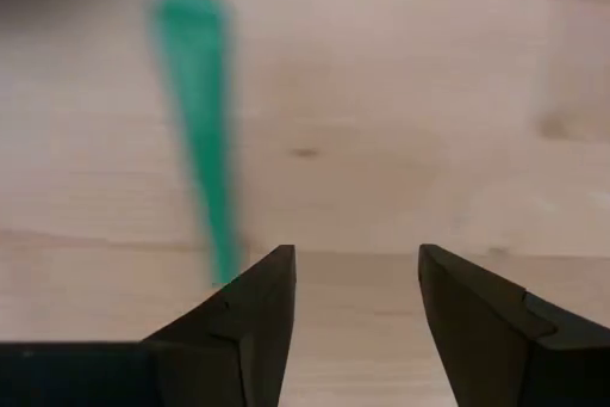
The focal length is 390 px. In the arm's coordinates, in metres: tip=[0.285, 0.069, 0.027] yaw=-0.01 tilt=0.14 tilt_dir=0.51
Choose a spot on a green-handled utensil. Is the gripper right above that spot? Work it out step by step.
Green-handled utensil: pixel (188, 12)
Going straight down, the gripper lands at: (333, 217)
Gap right in the picture ≈ -0.048 m
Gap up in the picture ≈ 0.072 m
Picture right, in the arm's axes = (cos(yaw), sin(yaw)) = (cos(-0.01), sin(-0.01)) = (1.000, -0.010)
Picture up, in the arm's axes = (-sin(yaw), cos(yaw)) = (0.010, 1.000)
Move = gap right × picture right + gap up × picture up = -0.048 × (1.000, -0.010) + 0.072 × (0.010, 1.000) = (-0.047, 0.072) m
Goal = tip + move = (0.285, 0.069) + (-0.047, 0.072) = (0.238, 0.141) m
Distance to move = √((-0.047)² + 0.072²) = 0.086 m
Lined up (within 0.02 m)? 0.086 ≥ 0.02, so no
